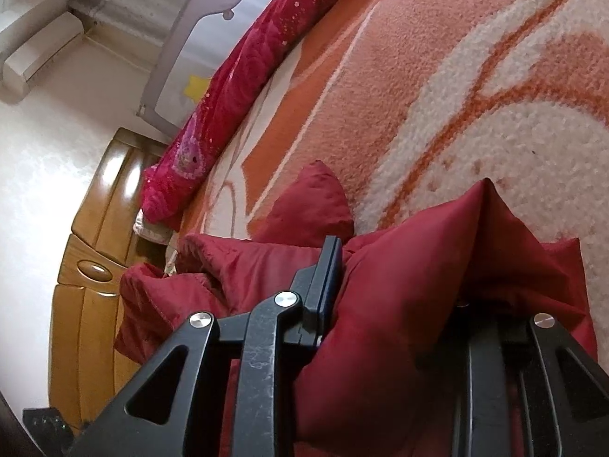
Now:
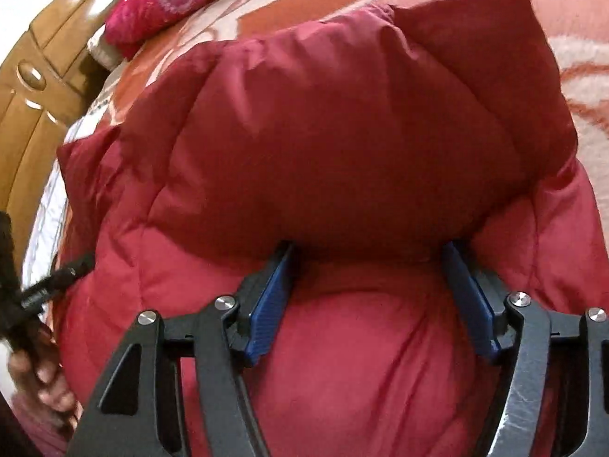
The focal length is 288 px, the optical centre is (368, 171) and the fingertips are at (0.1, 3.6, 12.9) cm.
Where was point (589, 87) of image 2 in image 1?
[513, 64]
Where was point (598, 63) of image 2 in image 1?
[513, 30]
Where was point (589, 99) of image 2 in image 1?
[518, 76]
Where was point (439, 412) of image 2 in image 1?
out of view
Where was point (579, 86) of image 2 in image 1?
[503, 72]
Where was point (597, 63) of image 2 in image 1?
[512, 30]
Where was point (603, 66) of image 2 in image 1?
[519, 29]
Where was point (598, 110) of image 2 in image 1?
[530, 81]
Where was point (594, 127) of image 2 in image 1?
[534, 102]
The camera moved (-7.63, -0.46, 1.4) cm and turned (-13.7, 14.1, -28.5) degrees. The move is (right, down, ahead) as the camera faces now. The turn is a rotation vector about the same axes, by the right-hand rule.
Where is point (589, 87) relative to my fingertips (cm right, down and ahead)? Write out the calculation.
In image 1: (513, 64)
Lens distortion: too large to triangulate
Depth ~ 16.5 cm
Right of the camera ~ 16.9 cm
Down from the camera ~ -6.4 cm
Offset = (right, down, depth) - fingertips = (16.9, -6.4, 16.5) - (0.1, 3.6, 12.9) = (16.8, -10.0, 3.6) cm
Between the fingers? no
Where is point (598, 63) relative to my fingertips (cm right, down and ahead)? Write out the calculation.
In image 1: (513, 30)
Lens distortion: too large to triangulate
Depth ~ 17.1 cm
Right of the camera ~ 19.3 cm
Down from the camera ~ -9.1 cm
Offset = (right, down, depth) - fingertips = (19.3, -9.1, 17.1) - (0.1, 3.6, 12.9) = (19.2, -12.7, 4.2) cm
Between the fingers? no
